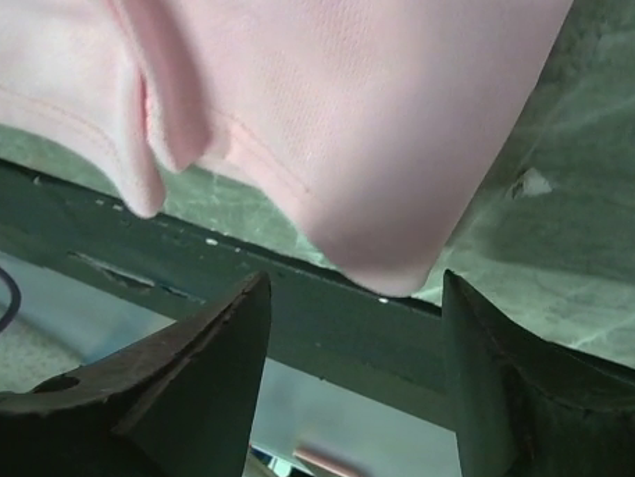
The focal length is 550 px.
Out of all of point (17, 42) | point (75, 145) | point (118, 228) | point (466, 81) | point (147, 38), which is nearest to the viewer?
point (466, 81)

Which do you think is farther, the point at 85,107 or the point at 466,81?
the point at 85,107

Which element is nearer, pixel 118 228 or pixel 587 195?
pixel 587 195

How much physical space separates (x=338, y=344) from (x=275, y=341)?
0.160 ft

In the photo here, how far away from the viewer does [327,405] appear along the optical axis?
1.206 feet

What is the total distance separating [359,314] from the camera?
0.223 meters

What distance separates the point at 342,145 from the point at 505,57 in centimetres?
4.6

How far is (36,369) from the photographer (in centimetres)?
70.3

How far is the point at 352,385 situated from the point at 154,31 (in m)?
0.217

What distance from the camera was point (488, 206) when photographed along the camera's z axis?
0.134 m

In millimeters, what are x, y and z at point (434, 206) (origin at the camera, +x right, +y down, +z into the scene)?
(27, -7, 125)

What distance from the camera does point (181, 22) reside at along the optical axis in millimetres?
127

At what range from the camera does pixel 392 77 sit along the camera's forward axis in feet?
0.350

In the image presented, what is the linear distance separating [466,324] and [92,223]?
229 mm

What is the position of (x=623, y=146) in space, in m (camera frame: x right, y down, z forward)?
(0.060, -0.018, 0.101)

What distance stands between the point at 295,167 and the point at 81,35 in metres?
0.065

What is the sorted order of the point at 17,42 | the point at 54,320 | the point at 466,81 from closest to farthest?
the point at 466,81 < the point at 17,42 < the point at 54,320

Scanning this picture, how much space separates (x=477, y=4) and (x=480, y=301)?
62mm

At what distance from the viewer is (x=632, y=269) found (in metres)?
0.127

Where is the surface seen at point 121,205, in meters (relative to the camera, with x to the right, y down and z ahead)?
(-0.087, -0.015, 0.253)

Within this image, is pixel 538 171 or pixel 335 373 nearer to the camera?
pixel 538 171

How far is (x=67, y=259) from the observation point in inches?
13.65

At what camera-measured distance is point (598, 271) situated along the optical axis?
13.4cm
